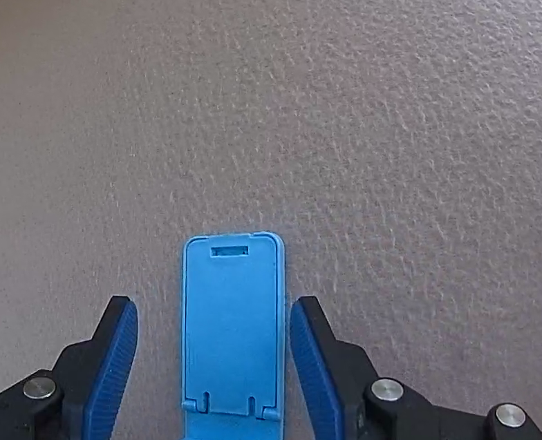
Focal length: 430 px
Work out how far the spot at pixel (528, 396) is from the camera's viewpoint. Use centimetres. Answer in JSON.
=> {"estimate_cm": 10.8}
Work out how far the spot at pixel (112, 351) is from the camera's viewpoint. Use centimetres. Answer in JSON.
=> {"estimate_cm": 9.2}
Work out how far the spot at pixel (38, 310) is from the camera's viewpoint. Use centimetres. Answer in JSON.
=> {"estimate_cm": 17.3}
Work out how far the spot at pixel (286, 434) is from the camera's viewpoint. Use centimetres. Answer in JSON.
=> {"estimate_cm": 13.1}
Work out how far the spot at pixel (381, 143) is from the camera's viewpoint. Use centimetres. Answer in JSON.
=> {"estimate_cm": 13.8}
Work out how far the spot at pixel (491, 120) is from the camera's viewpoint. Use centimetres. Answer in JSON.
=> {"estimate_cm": 12.6}
